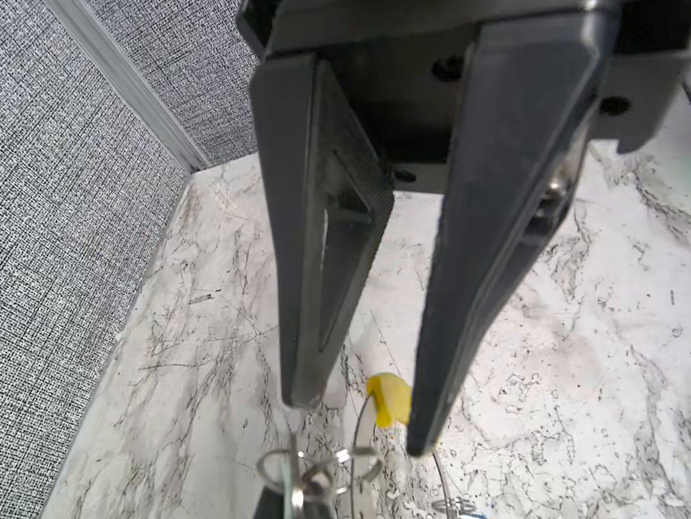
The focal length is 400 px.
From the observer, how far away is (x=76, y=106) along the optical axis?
0.612 metres

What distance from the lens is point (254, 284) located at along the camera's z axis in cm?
52.3

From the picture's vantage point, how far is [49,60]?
1.898 ft

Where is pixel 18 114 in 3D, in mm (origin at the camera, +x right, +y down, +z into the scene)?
(-475, -197, 527)

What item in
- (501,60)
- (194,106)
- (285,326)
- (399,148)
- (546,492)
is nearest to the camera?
(501,60)

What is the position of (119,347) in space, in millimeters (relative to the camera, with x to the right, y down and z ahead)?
(-347, 126, 563)

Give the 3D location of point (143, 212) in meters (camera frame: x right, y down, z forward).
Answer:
(-0.377, -0.081, 0.700)

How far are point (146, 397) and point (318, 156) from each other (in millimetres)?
504

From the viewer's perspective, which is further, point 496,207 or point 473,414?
point 473,414

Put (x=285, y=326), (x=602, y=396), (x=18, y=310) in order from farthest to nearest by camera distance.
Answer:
(x=18, y=310) > (x=602, y=396) > (x=285, y=326)

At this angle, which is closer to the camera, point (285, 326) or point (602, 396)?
point (285, 326)

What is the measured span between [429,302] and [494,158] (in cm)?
2.8

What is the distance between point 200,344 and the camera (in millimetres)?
500

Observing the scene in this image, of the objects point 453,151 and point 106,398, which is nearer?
point 453,151

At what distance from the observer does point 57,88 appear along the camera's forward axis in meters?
0.586

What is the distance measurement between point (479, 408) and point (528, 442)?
0.039 metres

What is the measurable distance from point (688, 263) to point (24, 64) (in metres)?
0.810

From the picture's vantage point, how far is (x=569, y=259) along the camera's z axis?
1.269 ft

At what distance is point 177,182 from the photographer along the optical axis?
78.4 centimetres

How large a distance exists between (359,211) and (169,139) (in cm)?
76.6

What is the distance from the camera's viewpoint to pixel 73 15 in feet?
1.990

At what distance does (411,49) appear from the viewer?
90 millimetres

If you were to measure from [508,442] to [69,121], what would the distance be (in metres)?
0.716
